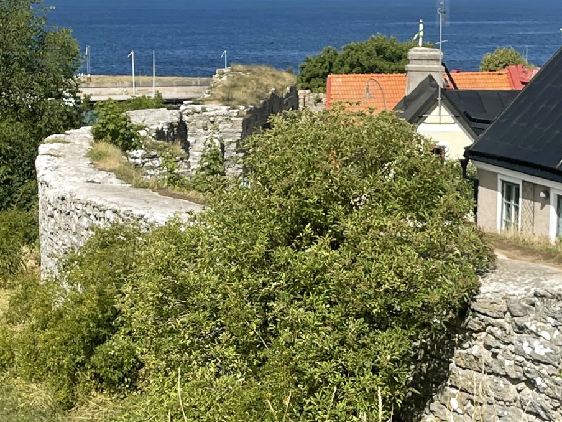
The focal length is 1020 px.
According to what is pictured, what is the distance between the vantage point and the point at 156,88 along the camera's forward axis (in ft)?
232

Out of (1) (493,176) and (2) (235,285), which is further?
(1) (493,176)

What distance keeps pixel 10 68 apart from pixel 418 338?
14.2 m

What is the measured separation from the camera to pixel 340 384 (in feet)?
23.9

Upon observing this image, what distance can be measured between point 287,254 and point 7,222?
10.4m

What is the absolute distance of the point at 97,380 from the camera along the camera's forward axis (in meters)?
10.7

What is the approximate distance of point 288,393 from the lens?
23.8ft

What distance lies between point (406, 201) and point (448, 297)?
91 cm

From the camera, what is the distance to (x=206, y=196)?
8785 mm

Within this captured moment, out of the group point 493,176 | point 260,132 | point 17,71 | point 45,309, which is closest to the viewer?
point 260,132

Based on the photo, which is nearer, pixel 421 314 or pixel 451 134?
pixel 421 314

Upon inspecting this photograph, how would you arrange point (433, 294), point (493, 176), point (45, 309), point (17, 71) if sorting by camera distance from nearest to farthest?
1. point (433, 294)
2. point (45, 309)
3. point (493, 176)
4. point (17, 71)

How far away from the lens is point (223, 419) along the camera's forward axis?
737cm

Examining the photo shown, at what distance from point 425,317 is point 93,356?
4162mm

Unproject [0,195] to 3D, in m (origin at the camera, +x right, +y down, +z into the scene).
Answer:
(-5.15, -0.29, 18.92)

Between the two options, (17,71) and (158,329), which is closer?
(158,329)

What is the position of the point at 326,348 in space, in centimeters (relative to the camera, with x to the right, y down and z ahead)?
(32, 97, 724)

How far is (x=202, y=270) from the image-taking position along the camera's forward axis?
7.92 m

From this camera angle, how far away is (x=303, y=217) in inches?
311

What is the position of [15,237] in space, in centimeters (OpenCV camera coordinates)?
(-429, 43, 1664)

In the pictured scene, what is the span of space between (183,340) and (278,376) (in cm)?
94

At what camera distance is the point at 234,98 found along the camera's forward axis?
89.1 feet

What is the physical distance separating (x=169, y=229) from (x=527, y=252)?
10.3 feet
